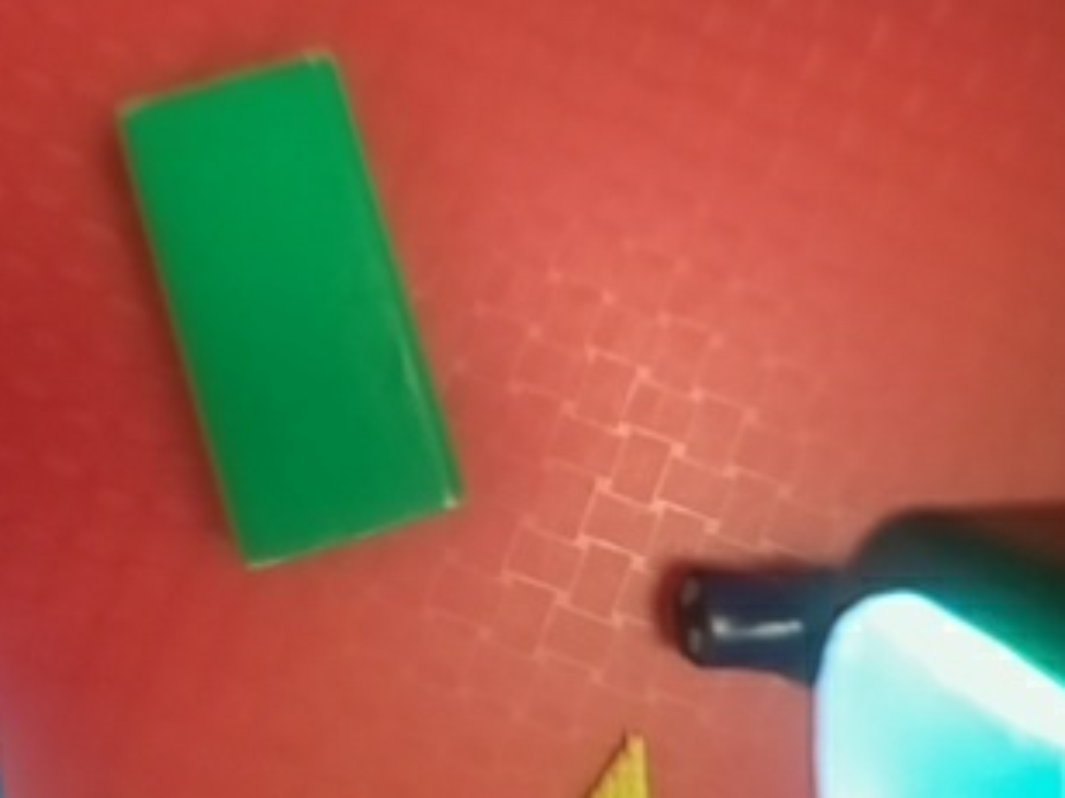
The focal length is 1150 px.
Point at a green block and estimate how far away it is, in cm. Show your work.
Location: (254, 188)
Edges: (221, 80), (356, 537)
Size in the image = sqrt((356 - 221)^2 + (537 - 80)^2) = 477 px
Real size ≈ 5.9 cm
Depth = focal length * real size / size in the image = 1150 * 5.9 / 477 = 14.2 cm
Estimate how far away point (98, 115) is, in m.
0.156
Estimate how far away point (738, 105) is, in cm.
16.5
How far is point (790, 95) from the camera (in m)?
0.165
